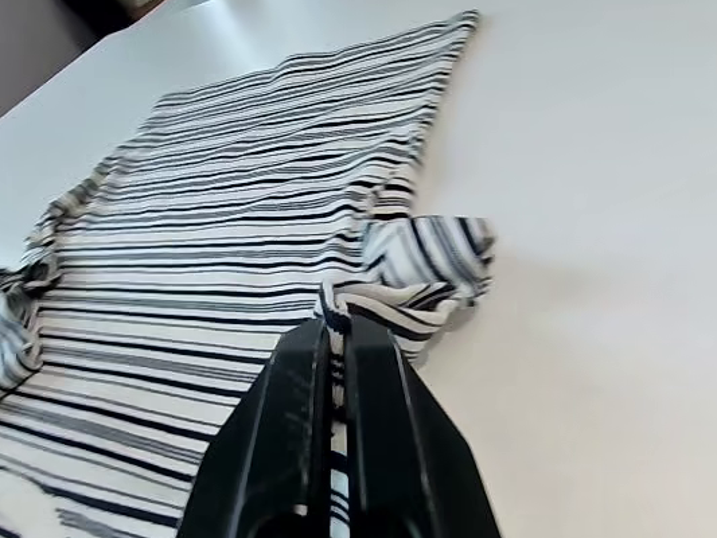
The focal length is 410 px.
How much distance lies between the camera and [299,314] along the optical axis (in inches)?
6.94

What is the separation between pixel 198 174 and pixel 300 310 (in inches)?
7.66

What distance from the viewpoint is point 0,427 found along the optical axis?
196 mm

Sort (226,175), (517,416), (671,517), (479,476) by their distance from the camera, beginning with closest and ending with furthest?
(479,476) → (671,517) → (517,416) → (226,175)

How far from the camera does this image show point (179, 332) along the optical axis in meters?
0.203

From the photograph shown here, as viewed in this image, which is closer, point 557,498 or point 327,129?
point 557,498

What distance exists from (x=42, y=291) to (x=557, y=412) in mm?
318

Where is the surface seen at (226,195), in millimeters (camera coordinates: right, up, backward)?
(-90, 49, -279)

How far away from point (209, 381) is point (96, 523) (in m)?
0.066

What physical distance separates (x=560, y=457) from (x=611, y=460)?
0.013 meters

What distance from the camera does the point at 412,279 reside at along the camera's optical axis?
14.1cm

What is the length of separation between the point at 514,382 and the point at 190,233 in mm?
214

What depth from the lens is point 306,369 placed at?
7.4 centimetres

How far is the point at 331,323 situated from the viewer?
0.368 ft

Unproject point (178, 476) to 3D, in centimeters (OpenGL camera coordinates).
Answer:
(-6.9, -8.0, -14.9)

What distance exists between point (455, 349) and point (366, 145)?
150 millimetres

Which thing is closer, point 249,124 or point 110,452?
point 110,452

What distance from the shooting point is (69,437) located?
0.584ft

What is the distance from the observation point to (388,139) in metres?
0.254

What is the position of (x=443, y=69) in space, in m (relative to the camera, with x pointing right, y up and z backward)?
(0.056, 0.133, -0.289)

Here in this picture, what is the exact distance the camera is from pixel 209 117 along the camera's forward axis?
38.6cm

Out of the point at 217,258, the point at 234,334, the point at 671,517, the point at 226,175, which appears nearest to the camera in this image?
the point at 671,517

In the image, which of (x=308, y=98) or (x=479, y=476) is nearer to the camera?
(x=479, y=476)
